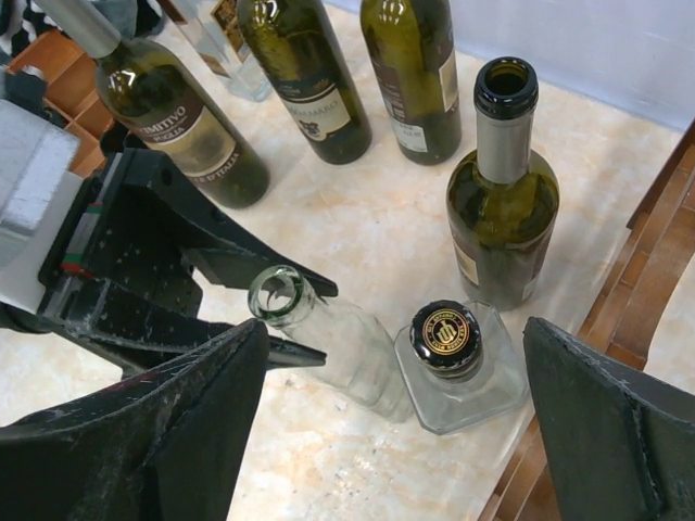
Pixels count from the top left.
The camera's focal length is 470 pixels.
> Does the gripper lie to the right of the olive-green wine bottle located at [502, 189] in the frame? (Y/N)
N.
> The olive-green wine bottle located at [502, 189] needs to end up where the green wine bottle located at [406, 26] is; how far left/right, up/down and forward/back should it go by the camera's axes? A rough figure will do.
Left: 0.06 m; up: 0.14 m; forward: 0.09 m.
